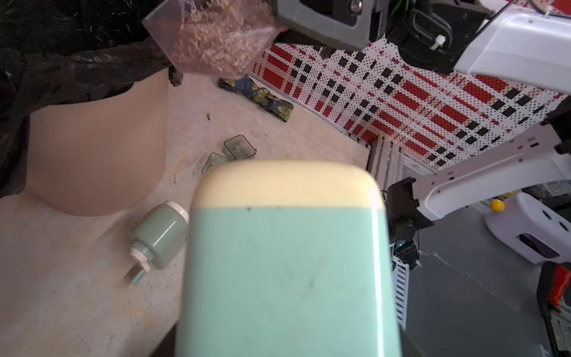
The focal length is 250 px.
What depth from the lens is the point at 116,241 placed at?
15.44 inches

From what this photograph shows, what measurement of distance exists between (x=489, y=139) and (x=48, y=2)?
91.2 centimetres

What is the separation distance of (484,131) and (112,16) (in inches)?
32.43

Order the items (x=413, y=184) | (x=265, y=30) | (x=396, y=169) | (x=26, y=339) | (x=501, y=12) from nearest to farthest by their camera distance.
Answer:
(x=265, y=30) → (x=501, y=12) → (x=26, y=339) → (x=413, y=184) → (x=396, y=169)

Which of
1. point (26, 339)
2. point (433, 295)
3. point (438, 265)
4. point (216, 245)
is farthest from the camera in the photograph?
point (438, 265)

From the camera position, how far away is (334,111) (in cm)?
77.3

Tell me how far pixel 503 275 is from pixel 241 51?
83.5 cm

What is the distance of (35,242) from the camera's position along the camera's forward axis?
0.357 meters

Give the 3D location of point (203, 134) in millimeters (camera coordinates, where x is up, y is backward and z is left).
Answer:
(92, -546, 181)

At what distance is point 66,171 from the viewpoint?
291 mm

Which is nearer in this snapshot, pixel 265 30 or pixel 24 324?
pixel 265 30

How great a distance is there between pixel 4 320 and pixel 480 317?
2.699ft

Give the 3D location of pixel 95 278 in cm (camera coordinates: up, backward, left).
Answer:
(-13.2, -36.2, 27.2)

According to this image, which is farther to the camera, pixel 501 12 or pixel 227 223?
pixel 501 12

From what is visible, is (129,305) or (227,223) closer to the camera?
(227,223)

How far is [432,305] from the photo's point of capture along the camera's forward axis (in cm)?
53.6

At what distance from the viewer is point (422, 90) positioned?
2.078 ft

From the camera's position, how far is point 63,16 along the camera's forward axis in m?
0.316

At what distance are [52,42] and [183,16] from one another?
0.352 metres

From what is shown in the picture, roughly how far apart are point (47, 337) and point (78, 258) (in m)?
0.090

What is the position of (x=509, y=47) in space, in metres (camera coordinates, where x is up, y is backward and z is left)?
(0.113, -0.223, -0.205)

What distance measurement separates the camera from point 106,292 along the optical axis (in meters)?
0.359

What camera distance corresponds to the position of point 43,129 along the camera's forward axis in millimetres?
228
